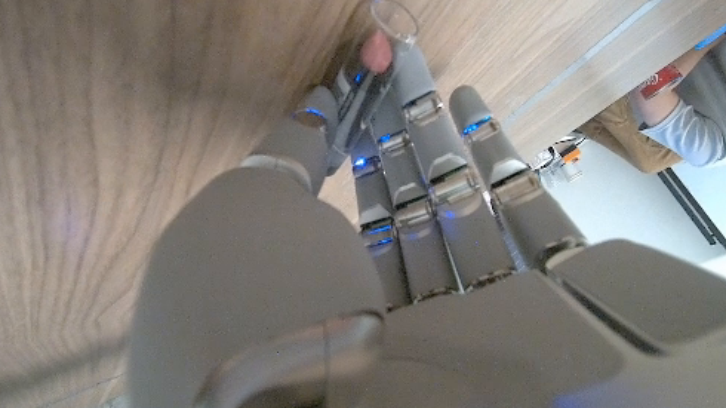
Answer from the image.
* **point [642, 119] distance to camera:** 104.2 cm
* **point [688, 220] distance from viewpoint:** 163.4 cm
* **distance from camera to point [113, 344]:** 30.2 cm
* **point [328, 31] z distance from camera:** 11.7 cm
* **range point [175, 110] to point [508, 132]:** 31.0 cm
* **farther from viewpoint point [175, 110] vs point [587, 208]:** point [587, 208]
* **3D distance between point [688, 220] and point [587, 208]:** 40.8 cm
